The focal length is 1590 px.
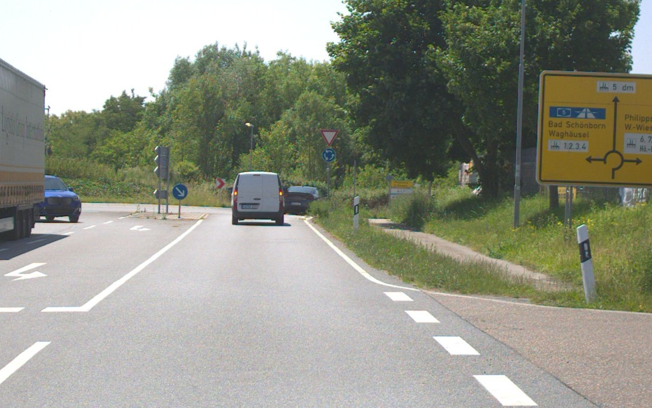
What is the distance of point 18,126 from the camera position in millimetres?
33957

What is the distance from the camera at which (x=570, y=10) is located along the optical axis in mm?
44468

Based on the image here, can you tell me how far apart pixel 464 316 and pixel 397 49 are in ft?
132

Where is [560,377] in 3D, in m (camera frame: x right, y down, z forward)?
(1.75, 1.29, 11.99)

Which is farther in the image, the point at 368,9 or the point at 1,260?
the point at 368,9

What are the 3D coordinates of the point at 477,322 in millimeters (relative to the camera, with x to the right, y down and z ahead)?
(1566, 1217, 16574)

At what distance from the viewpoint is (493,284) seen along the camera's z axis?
21.3 metres

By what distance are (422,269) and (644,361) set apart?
11.7 metres

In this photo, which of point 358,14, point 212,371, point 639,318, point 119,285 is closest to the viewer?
point 212,371

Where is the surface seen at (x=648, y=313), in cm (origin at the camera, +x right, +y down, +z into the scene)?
(365, 123, 1817)

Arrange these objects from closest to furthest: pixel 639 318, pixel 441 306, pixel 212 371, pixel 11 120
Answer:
pixel 212 371 → pixel 639 318 → pixel 441 306 → pixel 11 120

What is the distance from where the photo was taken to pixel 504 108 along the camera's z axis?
43780 mm

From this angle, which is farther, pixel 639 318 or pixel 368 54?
pixel 368 54

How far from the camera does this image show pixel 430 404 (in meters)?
10.6

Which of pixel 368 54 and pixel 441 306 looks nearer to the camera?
pixel 441 306

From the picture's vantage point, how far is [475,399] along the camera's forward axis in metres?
10.9

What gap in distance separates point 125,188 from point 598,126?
45.2 m

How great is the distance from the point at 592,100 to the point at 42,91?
1352 centimetres

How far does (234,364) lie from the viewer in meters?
12.5

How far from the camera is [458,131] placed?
212 feet

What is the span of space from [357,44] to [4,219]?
29553mm

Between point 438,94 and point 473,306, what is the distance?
37249 mm

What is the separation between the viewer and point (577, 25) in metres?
43.2
